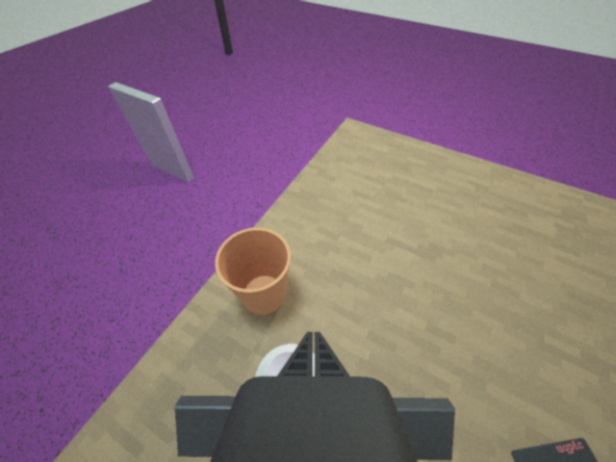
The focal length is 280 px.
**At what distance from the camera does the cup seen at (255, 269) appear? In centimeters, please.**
I'd say 40.1 centimeters.

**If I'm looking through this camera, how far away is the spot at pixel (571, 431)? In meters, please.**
It's roughly 0.310 meters from the lens.

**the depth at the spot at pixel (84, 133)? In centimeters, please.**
Roughly 219.6 centimeters.

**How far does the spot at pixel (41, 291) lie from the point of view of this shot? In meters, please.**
About 1.410 meters from the camera.

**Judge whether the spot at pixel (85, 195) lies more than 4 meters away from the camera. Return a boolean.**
false

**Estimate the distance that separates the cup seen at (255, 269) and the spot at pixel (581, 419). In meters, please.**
About 0.421 meters.

